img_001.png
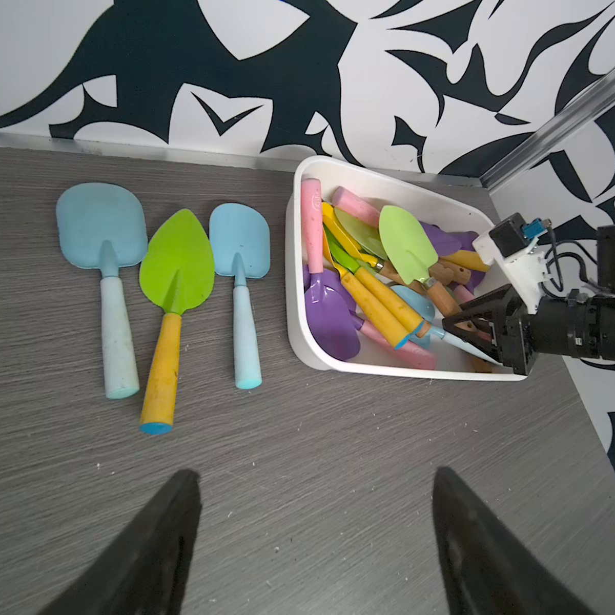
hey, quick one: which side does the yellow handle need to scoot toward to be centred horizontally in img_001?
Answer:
Right
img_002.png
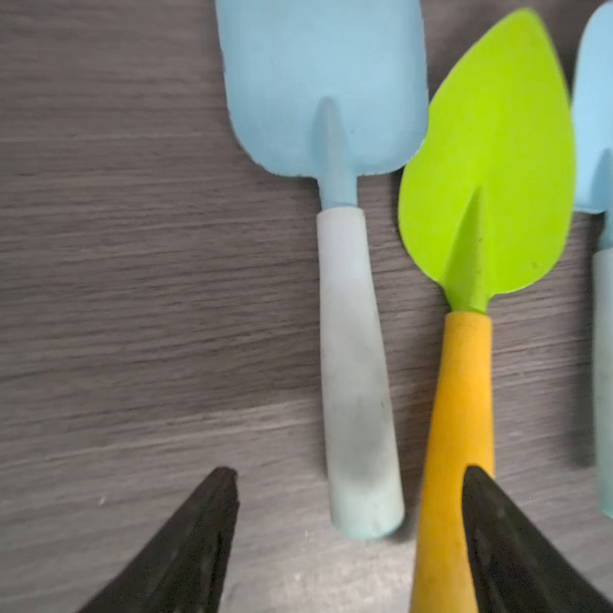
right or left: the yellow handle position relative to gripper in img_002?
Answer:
Right
